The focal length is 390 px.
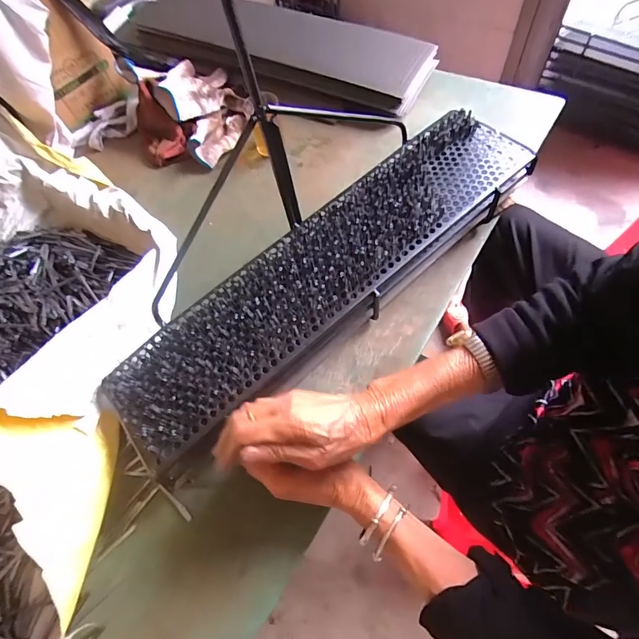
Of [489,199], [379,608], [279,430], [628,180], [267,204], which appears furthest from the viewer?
[628,180]

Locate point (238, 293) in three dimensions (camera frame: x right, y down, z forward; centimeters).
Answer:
(-9.6, -3.1, 46.2)

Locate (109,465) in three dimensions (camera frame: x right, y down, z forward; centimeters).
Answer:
(-23.7, 16.5, 43.7)

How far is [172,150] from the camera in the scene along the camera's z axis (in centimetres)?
71.1

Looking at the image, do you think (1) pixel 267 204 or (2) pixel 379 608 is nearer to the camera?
(1) pixel 267 204

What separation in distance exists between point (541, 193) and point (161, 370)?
1411mm

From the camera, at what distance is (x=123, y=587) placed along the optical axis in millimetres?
407

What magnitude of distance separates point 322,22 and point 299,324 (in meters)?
0.730

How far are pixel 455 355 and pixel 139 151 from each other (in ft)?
2.245

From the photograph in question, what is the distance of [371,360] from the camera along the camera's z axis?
493mm

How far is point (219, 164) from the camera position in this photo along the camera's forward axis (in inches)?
26.62

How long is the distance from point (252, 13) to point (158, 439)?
36.14 inches

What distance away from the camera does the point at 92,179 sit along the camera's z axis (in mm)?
612

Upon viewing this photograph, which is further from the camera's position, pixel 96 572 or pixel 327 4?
pixel 327 4

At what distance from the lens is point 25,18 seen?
23.75 inches

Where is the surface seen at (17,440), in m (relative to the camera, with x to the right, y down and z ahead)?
(-0.295, 0.118, 0.378)

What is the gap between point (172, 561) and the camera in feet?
1.377

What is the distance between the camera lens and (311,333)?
435 mm

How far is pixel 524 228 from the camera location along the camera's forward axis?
0.650 meters

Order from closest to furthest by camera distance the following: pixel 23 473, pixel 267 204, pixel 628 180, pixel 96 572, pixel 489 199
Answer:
pixel 23 473
pixel 96 572
pixel 489 199
pixel 267 204
pixel 628 180

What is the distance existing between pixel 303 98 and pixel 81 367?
601mm

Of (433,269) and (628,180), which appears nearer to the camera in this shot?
(433,269)

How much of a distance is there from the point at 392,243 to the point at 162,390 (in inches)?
12.18
